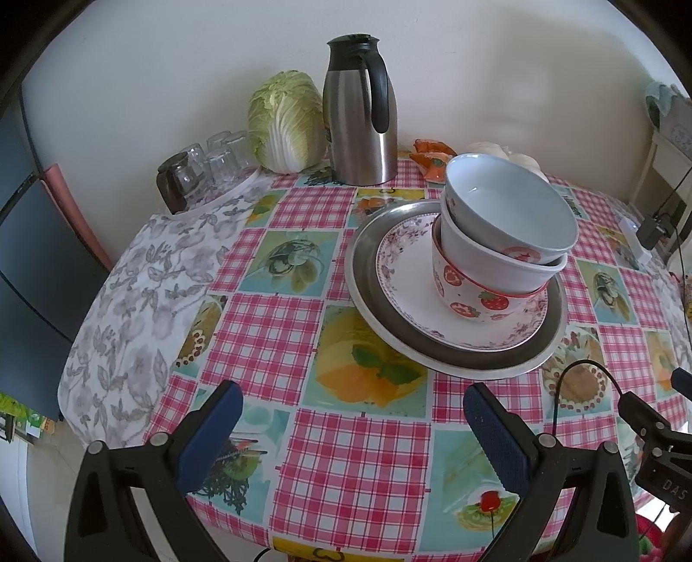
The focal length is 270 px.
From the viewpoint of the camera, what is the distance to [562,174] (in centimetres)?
47.1

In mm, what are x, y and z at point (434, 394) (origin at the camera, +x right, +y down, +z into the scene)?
(79, 84, 232)

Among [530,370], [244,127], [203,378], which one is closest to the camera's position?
[530,370]

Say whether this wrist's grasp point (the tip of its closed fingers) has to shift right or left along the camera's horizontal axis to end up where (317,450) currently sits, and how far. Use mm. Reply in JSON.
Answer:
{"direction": "left", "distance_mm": 29}

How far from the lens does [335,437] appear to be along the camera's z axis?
0.217m

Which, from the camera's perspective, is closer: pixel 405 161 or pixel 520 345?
pixel 520 345

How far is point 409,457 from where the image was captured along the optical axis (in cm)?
19.9

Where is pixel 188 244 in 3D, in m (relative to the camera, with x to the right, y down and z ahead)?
(-0.290, -0.107, 0.404)

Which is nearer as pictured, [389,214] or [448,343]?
[448,343]

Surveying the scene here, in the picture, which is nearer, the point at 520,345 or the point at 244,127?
the point at 520,345

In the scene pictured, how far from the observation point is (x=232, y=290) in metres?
0.329

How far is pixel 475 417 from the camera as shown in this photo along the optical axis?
0.093 meters

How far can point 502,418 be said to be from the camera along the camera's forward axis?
0.076 meters

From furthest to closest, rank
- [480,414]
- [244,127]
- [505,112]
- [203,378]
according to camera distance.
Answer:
[244,127]
[505,112]
[203,378]
[480,414]

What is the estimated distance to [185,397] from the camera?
247mm

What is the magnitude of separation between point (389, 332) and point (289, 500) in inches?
6.69

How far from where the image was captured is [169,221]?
1.529 feet

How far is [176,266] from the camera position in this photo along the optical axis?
1.219 ft

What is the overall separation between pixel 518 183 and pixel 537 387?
0.671 feet

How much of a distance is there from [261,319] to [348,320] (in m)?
0.104

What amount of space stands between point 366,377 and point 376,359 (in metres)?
0.022

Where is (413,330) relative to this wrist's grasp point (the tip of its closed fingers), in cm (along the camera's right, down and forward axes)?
(4.9, -1.5, 7.2)

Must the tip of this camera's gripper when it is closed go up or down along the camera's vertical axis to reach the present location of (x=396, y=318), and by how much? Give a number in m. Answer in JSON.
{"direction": "up", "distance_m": 0.023}

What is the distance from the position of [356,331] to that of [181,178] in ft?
1.680

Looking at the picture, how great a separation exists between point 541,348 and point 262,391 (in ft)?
0.871

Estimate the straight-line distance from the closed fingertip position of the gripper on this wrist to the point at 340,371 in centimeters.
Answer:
12.9

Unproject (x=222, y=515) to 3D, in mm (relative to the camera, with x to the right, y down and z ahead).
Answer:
(-120, 198, 169)
